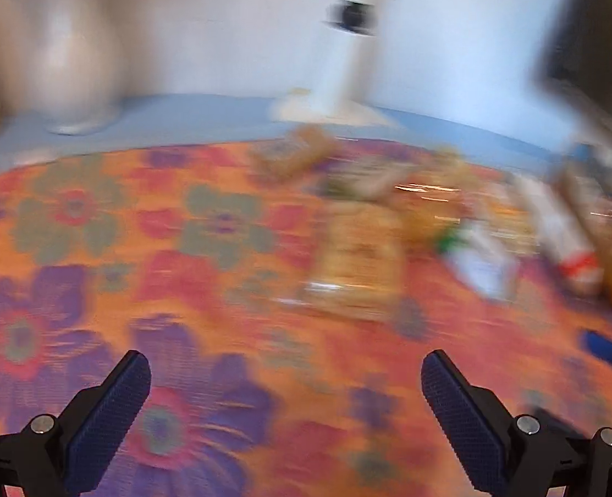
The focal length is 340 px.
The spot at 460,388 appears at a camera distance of 3.4 in.
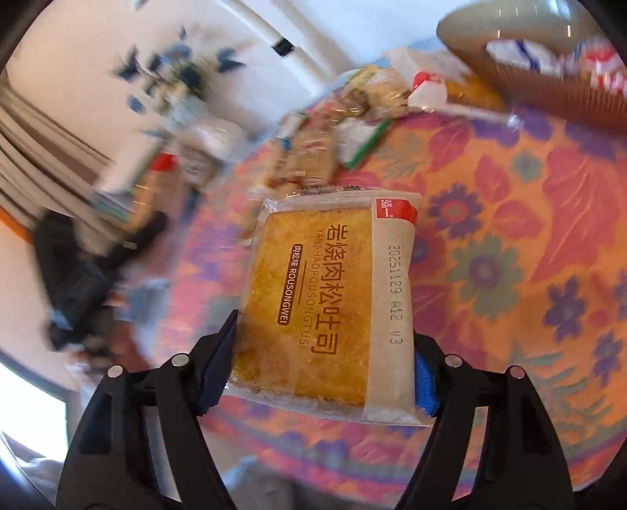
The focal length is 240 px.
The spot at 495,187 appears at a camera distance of 5.0 in.
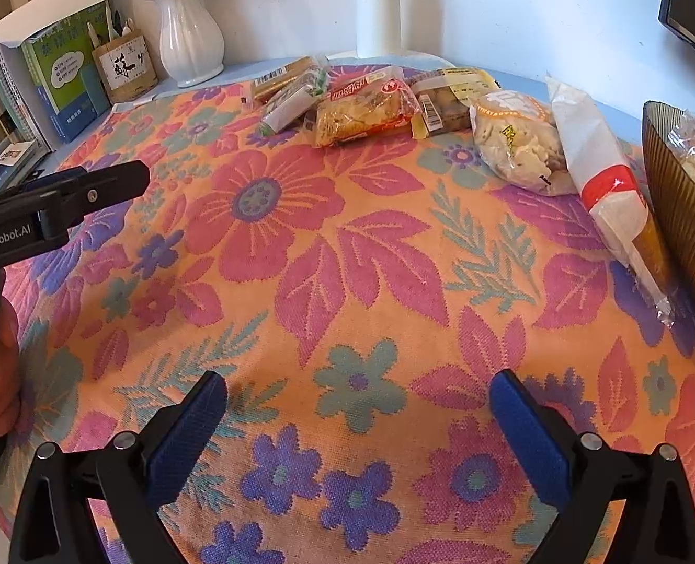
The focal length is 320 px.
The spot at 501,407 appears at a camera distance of 3.8 in.
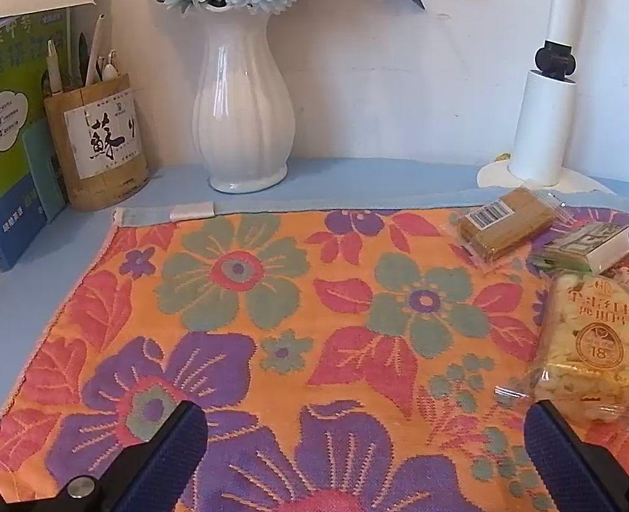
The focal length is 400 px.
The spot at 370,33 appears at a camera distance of 13.2 in.
